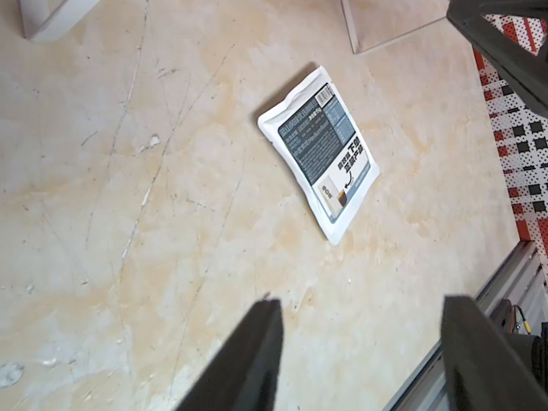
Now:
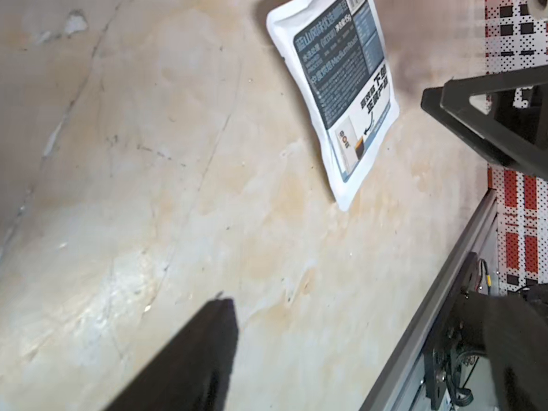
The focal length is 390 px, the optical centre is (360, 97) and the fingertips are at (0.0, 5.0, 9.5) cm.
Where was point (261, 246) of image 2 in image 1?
[269, 265]
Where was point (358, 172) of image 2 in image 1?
[345, 216]
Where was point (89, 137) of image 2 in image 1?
[162, 195]
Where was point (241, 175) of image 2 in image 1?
[250, 217]
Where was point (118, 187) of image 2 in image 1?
[178, 221]
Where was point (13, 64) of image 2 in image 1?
[129, 162]
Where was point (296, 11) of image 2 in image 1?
[278, 112]
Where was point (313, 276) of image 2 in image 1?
[315, 293]
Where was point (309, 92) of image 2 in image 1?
[293, 161]
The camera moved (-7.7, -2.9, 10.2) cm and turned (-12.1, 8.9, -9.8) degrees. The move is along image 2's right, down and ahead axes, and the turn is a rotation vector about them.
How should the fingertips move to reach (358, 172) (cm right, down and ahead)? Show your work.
Match in image 1: (345, 216)
Lens distortion: small
Corrected for the turn = (345, 216) rotated by (12.1, -8.9, 9.8) degrees = (272, 123)
Disparity in x = 272 - 358 = -86 px
Pixels from centre = 272 - 360 = -88 px
Depth = (focal length * move right - pixels from centre * move ahead) / disparity = (390 * (-7.7) - (-88) * 10.2) / (-86) = (-3003 - (-897.6)) / (-86) = -2105.4 / (-86) = 24.5 cm
Right of the camera ≈ -0.1 cm
Down from the camera ≈ 4.4 cm
From the fingertips = (right, down, depth) - fingertips = (-0.1, 4.4, 24.5) - (0.0, 5.0, 9.5) = (-0.1, -0.6, 15.0) cm
Between the fingers? no
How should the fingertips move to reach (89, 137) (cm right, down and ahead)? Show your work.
Match in image 1: (162, 195)
Lens distortion: small, but non-square pixels can throw off triangulation
Depth ≈ 11.9 cm
Right of the camera = (x - centre x) * depth / focal length = (89 - 360) * 11.9 / 390 = -8.3 cm
Down from the camera = (y - centre y) * depth / focal length = (137 - 97) * 11.9 / 390 = 1.2 cm
From the fingertips = (right, down, depth) - fingertips = (-8.3, 1.2, 11.9) - (0.0, 5.0, 9.5) = (-8.3, -3.8, 2.4) cm
Between the fingers? no
